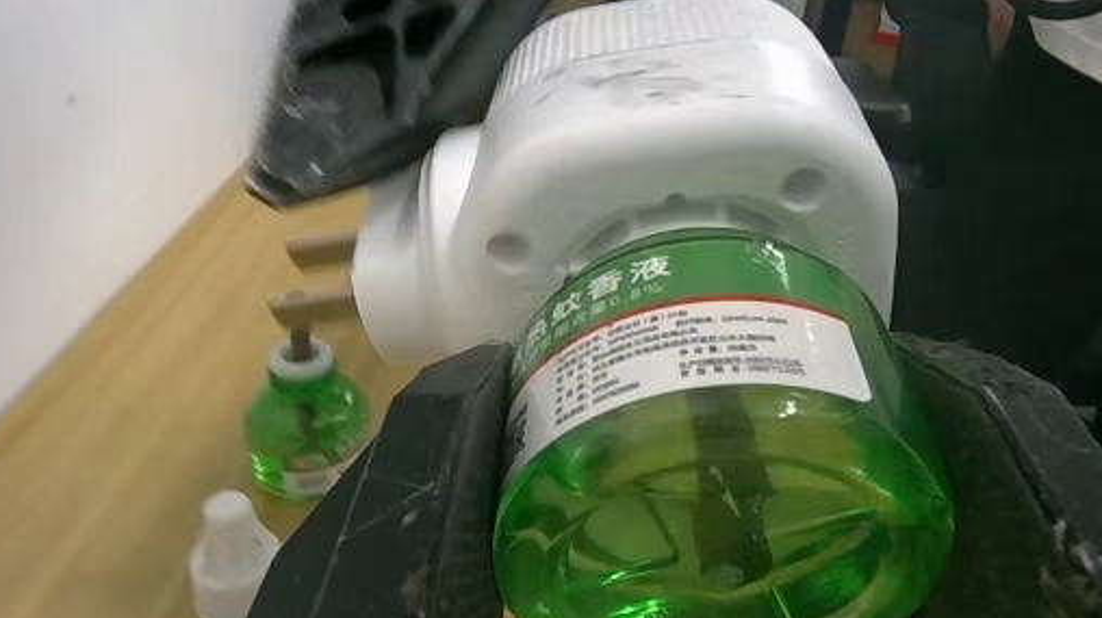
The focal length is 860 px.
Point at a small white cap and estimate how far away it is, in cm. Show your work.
Pixel: (228, 554)
Edge pixels: (200, 614), (251, 504)
Apparent size = sqrt((251 - 200)^2 + (614 - 504)^2) = 121 px
Physical size ≈ 3.8 cm
Depth = focal length * physical size / apparent size = 860 * 3.8 / 121 = 27.0 cm
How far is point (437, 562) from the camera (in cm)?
6.1
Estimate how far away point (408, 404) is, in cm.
7.6
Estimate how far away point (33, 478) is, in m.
0.318
